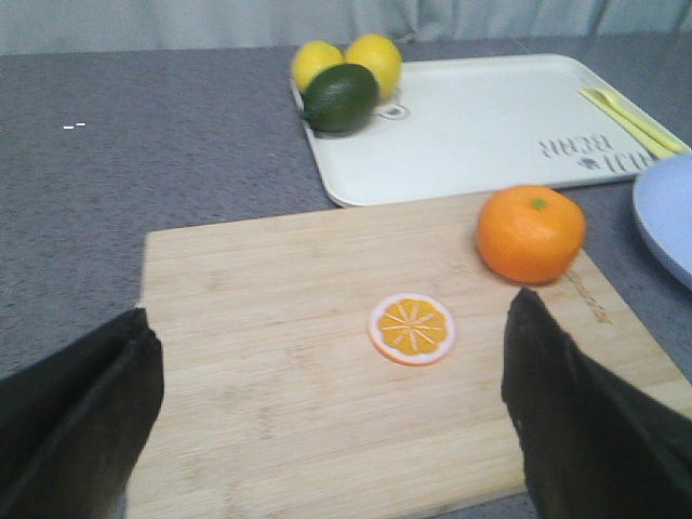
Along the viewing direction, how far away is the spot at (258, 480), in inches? 10.8 in.
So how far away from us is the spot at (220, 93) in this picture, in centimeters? Around 60.4 cm.
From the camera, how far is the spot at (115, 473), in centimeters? Approximately 8.6 cm.
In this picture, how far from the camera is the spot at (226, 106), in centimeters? That's 58.1 cm.
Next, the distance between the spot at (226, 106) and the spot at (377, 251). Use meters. Around 0.282 m.
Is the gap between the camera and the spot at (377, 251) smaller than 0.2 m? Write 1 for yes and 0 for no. 0
